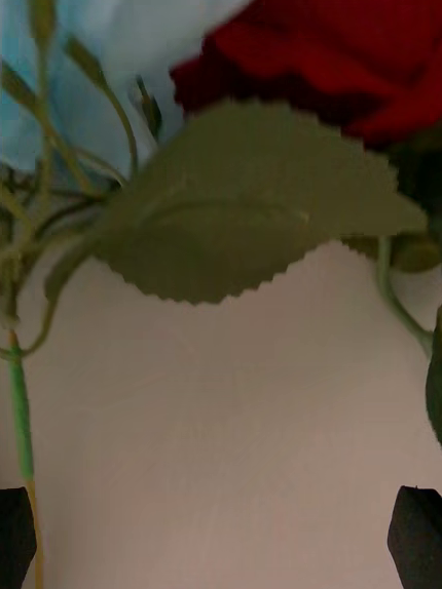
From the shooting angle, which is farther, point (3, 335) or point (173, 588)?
point (173, 588)

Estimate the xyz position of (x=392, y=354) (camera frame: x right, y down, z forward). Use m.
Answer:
(0.069, 0.024, 0.163)

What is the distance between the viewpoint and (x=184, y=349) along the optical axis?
15.0cm

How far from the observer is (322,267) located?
15.2 centimetres

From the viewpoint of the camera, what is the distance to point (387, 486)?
0.577 feet

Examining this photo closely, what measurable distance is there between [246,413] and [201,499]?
4.2cm

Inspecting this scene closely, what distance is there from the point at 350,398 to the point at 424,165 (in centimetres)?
9.3

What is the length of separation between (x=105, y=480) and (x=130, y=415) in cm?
3.0

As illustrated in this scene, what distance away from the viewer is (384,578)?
0.610 ft

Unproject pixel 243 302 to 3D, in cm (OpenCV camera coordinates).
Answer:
(0.8, 0.3, 15.0)

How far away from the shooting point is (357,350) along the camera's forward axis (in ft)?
0.527

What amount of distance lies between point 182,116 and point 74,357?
0.300ft

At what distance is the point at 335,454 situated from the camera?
0.553 feet

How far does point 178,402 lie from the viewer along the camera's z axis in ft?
0.504

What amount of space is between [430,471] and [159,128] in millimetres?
180

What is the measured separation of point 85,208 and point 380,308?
0.115 meters

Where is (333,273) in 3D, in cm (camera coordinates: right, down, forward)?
(4.2, -0.8, 15.3)

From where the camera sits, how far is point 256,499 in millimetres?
167

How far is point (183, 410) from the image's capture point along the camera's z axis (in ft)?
0.508
